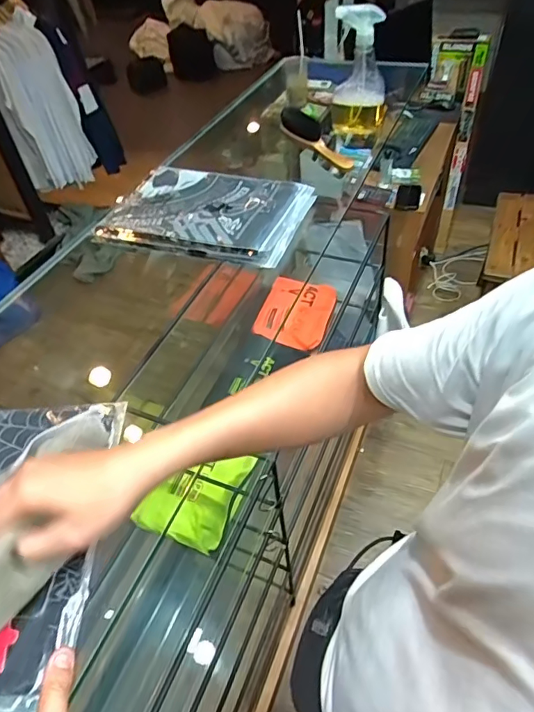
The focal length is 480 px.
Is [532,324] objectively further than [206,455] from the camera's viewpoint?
No

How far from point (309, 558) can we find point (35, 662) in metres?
1.264

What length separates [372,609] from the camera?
43.8 centimetres

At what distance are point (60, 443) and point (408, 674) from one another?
1.070 ft

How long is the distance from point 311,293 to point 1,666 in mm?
1265

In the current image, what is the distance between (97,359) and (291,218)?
2.002 m

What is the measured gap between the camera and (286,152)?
1.547m

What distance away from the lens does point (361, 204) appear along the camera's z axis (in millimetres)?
1436

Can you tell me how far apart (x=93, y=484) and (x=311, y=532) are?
1.277m

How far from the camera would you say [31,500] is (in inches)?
14.28

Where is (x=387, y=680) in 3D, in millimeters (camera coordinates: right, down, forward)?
(91, 243, 363)

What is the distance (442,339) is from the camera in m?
0.373

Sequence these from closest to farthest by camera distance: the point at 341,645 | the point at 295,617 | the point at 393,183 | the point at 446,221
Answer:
the point at 341,645, the point at 295,617, the point at 393,183, the point at 446,221

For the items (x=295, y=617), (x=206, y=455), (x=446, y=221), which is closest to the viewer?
(x=206, y=455)

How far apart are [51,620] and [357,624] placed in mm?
269

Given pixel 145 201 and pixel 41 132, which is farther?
pixel 41 132

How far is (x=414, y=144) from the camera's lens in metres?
1.697

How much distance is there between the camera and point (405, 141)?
171.3cm

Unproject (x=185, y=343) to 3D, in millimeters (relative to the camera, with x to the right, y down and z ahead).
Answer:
(-379, -60, 2268)

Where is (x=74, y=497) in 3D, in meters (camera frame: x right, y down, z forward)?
(-0.149, 0.109, 0.374)

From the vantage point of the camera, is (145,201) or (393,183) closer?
(145,201)

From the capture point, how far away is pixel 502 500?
0.887ft

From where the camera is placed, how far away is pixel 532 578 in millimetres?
232
